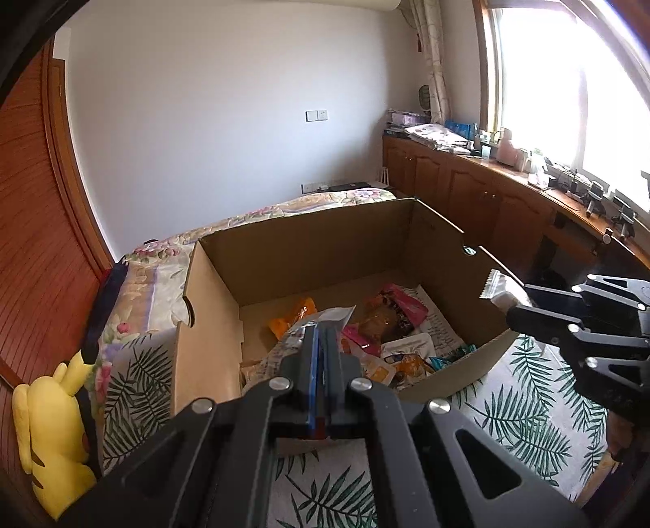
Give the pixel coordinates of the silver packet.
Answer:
(324,315)

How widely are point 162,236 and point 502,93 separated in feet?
9.336

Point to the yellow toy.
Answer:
(53, 439)

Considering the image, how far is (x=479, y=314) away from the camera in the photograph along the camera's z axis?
0.795ft

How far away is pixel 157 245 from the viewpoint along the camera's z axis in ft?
3.308

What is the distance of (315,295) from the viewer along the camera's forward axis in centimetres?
36.5

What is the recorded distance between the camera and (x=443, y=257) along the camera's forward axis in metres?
0.295

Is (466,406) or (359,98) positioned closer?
(466,406)

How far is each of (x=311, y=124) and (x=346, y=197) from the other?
34.24 inches

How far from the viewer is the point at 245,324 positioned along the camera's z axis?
324mm

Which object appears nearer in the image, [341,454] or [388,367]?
[341,454]

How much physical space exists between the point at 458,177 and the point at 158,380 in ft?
5.434

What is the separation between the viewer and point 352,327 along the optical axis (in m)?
0.280

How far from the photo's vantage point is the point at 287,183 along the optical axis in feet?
6.236

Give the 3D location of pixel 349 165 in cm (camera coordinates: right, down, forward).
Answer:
(22.1, -88.7, 198.0)

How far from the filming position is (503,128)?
41.88 inches

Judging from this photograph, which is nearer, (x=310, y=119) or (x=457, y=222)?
(x=457, y=222)

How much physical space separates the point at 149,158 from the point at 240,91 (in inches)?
31.83

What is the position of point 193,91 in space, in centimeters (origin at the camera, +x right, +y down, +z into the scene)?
(-88.7, -122.4, 121.5)
